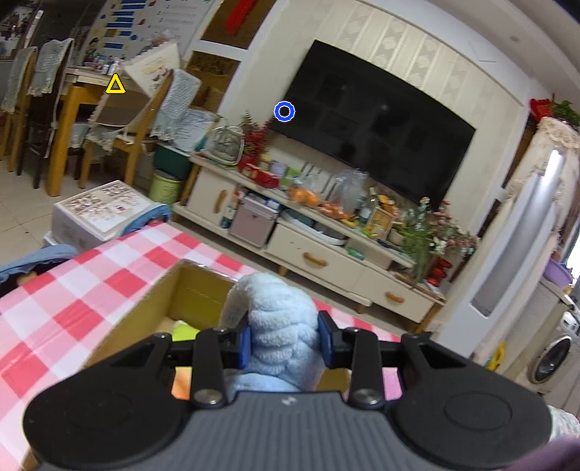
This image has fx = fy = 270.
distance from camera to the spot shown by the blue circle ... 137.3 centimeters
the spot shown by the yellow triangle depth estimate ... 90.0 centimeters
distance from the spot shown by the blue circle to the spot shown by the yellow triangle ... 93.1 centimeters
